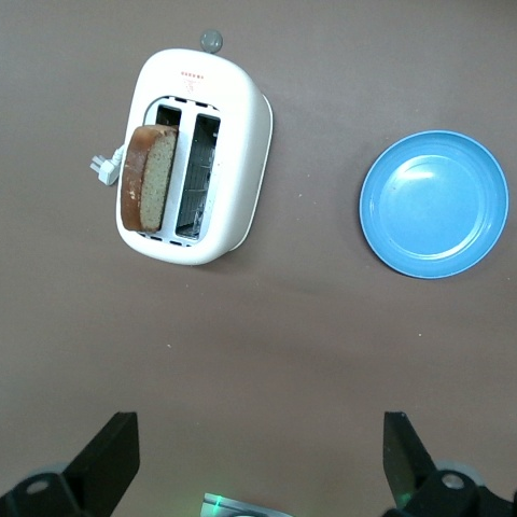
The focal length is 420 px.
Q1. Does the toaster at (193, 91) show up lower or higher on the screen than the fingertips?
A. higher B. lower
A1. A. higher

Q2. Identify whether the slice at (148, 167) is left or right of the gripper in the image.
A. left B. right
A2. A. left

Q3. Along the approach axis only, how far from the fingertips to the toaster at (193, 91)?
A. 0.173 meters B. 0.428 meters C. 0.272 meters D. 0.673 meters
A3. C. 0.272 meters

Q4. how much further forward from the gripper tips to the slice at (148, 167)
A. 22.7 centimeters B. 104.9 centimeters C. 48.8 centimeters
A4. A. 22.7 centimeters

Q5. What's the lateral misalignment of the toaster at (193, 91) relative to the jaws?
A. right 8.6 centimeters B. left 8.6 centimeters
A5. B. left 8.6 centimeters

